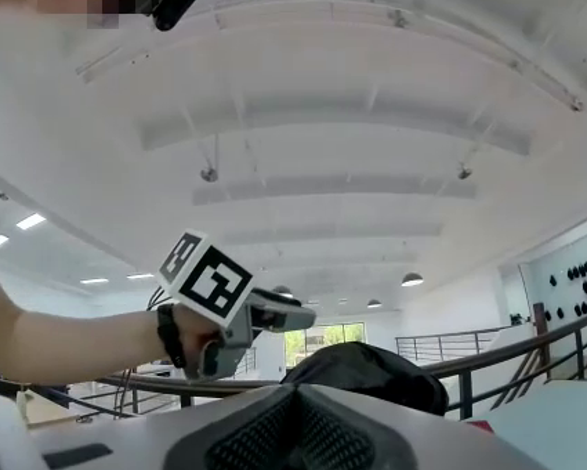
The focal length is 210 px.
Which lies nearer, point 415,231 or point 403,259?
point 415,231

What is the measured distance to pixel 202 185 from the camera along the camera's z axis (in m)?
3.390

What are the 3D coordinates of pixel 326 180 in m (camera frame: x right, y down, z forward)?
(0.556, -0.940, 3.561)

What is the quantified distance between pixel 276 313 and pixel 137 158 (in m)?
3.384

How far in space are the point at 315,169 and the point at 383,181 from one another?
124.9 centimetres

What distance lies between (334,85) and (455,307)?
207.03 inches

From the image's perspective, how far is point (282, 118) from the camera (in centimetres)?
237.3

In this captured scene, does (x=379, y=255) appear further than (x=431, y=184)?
Yes

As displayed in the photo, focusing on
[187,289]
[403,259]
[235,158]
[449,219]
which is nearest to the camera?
[187,289]

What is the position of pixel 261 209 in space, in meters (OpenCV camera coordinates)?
(-0.616, -0.504, 4.090)

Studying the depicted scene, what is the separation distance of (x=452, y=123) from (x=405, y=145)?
2.374ft

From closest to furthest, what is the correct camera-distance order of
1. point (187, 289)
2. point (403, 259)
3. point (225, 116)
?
1. point (187, 289)
2. point (225, 116)
3. point (403, 259)

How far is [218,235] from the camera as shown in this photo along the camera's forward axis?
4747 mm

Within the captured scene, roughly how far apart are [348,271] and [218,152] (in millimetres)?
4897

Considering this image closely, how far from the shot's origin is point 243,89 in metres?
2.098

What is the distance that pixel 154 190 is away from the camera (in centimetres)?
319.1

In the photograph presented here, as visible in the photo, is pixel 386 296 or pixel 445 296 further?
pixel 386 296

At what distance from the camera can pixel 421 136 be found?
2.621m

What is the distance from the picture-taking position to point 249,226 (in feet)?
14.964

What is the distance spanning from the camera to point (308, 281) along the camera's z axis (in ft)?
21.856

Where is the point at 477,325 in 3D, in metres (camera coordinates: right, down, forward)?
(3.996, 1.768, 3.291)

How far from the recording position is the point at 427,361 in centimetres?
464.2

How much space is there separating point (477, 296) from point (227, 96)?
561.2cm
